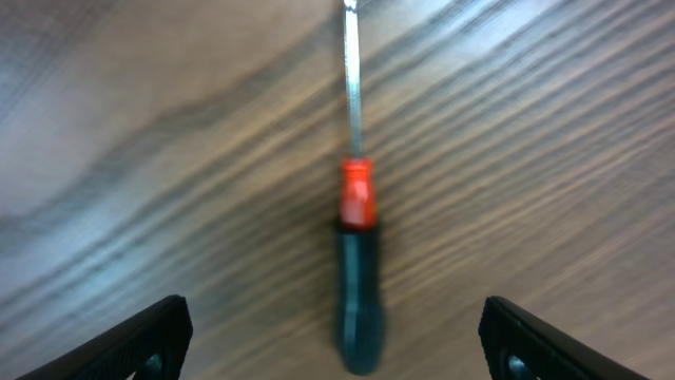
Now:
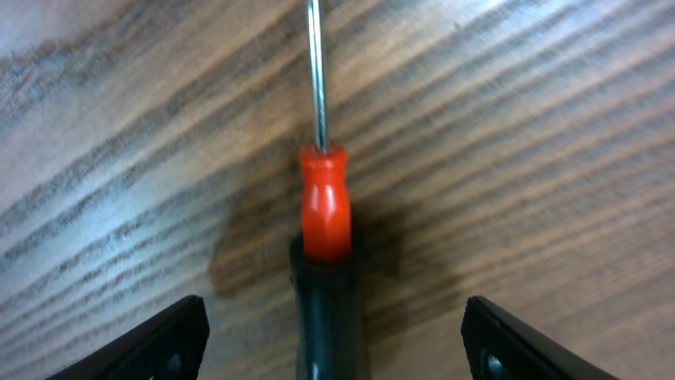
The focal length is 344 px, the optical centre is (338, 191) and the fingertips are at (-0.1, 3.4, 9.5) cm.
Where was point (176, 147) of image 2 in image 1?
[259, 162]
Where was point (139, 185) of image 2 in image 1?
[229, 189]
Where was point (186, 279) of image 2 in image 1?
[252, 259]
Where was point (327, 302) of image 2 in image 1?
[362, 249]
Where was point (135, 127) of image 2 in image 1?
[232, 150]
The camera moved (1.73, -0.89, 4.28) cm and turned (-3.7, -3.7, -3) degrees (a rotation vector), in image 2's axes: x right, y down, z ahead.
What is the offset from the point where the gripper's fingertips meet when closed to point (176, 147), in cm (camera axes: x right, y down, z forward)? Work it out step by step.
In image 1: (259, 162)
Lens distortion: small
Without the rotation = (259, 162) rotated by (3.7, 3.7, 3) degrees = (284, 136)
Parallax in x = 284 - 176 = 108 px
Pixels from centre = 284 - 338 = -54 px
Depth = (focal length * move right - pixels from centre * move ahead) / parallax = (344 * 1.73 - (-54) * 4.28) / 108 = (595.12 - (-231.12)) / 108 = 826.24 / 108 = 7.7 cm
Right of the camera = (x - centre x) * depth / focal length = (176 - 338) * 7.7 / 344 = -3.6 cm
Down from the camera = (y - centre y) * depth / focal length = (147 - 191) * 7.7 / 344 = -1.0 cm
From the fingertips = (right, down, depth) - fingertips = (-3.6, -1.0, 7.7) - (-0.1, 3.4, 9.5) = (-3.5, -4.4, -1.8) cm
Between the fingers? no
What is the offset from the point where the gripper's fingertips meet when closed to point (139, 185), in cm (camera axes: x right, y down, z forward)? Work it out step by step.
In image 1: (229, 189)
Lens distortion: small
Without the rotation = (229, 189) rotated by (3.7, 3.7, 3) degrees = (254, 162)
Parallax in x = 254 - 139 = 115 px
Pixels from centre = 254 - 338 = -84 px
Depth = (focal length * move right - pixels from centre * move ahead) / parallax = (344 * 1.73 - (-84) * 4.28) / 115 = (595.12 - (-359.52)) / 115 = 954.64 / 115 = 8.3 cm
Right of the camera = (x - centre x) * depth / focal length = (139 - 338) * 8.3 / 344 = -4.8 cm
Down from the camera = (y - centre y) * depth / focal length = (185 - 191) * 8.3 / 344 = -0.1 cm
From the fingertips = (right, down, depth) - fingertips = (-4.8, -0.1, 8.3) - (-0.1, 3.4, 9.5) = (-4.7, -3.5, -1.2) cm
Between the fingers? no
